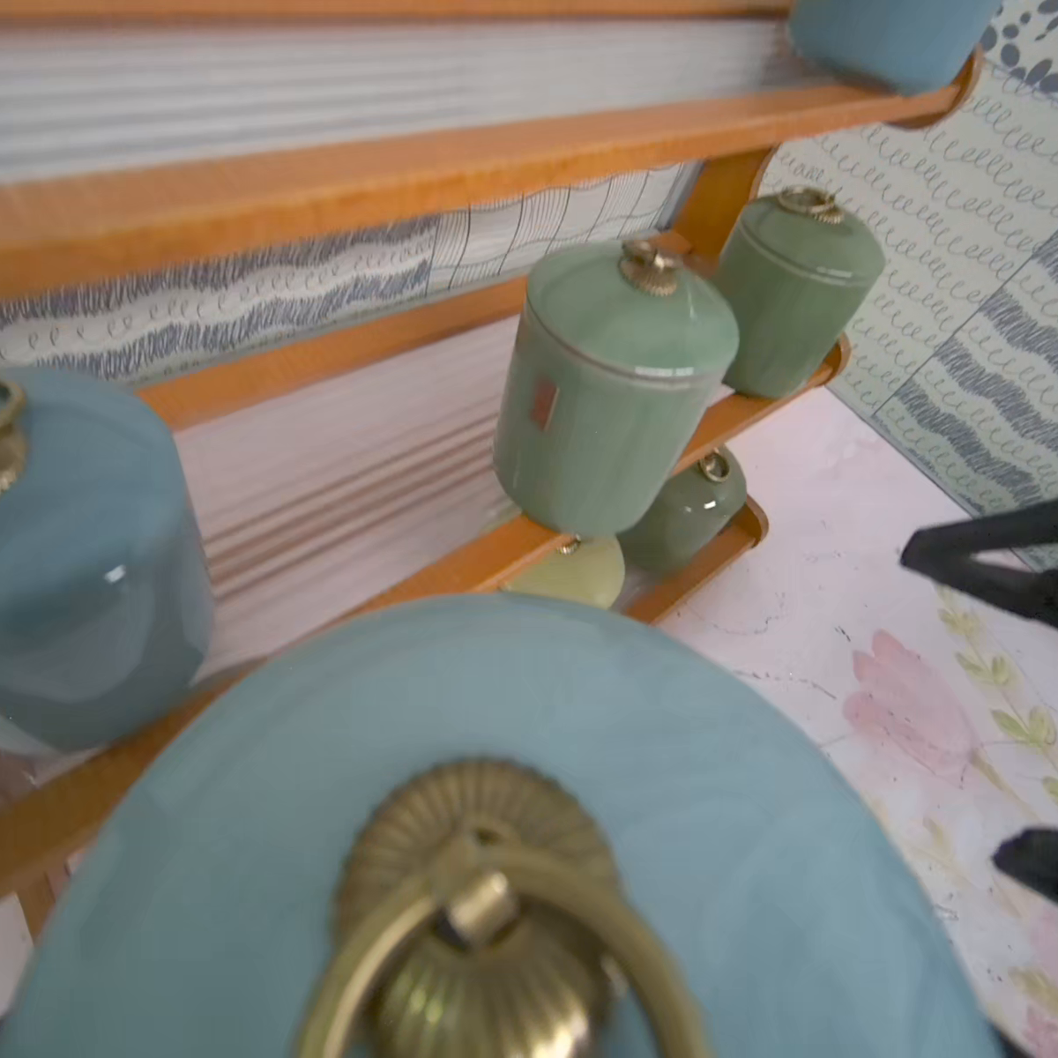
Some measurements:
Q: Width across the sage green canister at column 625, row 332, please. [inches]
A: 2.8
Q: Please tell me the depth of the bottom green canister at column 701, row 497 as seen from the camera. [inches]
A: 14.8
